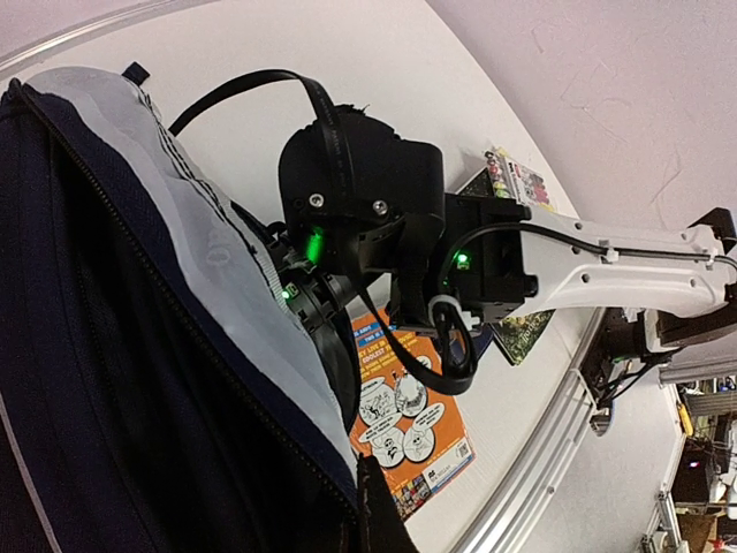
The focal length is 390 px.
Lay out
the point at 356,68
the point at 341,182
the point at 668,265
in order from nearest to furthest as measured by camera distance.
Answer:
the point at 341,182 < the point at 668,265 < the point at 356,68

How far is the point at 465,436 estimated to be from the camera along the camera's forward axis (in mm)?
381

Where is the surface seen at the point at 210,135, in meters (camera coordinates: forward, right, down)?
(0.356, -0.148, -0.133)

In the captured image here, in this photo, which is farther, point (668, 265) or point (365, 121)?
point (668, 265)

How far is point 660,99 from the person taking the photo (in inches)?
18.05

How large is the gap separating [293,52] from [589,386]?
2.107 feet

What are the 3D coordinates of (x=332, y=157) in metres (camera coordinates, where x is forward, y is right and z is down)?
(0.145, -0.010, -0.043)

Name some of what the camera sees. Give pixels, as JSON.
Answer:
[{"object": "open zip", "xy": [176, 309]}, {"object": "student bag", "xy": [104, 346]}]

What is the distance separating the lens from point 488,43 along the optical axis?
617 millimetres

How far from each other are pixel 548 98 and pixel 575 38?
4.92 inches

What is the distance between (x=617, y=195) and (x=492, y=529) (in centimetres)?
59.1

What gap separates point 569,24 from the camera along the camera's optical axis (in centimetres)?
49.8

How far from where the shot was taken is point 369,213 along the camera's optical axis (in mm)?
142

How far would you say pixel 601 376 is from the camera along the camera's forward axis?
533 millimetres

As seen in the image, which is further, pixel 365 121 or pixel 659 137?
pixel 659 137

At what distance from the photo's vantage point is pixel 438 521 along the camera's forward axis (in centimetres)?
36.5

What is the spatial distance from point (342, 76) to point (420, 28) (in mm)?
239

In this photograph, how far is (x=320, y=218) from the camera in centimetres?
14.5
